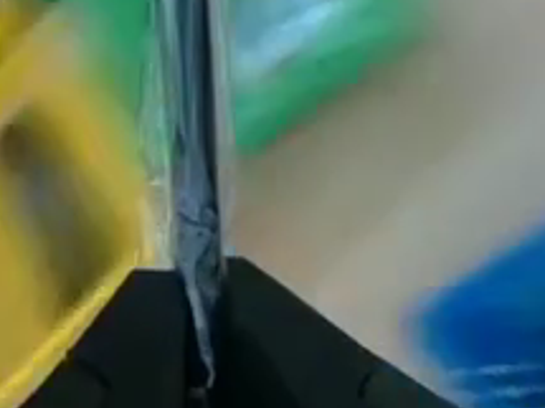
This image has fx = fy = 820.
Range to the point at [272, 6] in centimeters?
31.8 cm
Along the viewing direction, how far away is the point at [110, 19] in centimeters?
33.5 cm
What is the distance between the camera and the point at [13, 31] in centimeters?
34.4 cm
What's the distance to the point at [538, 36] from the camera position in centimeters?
29.4 cm
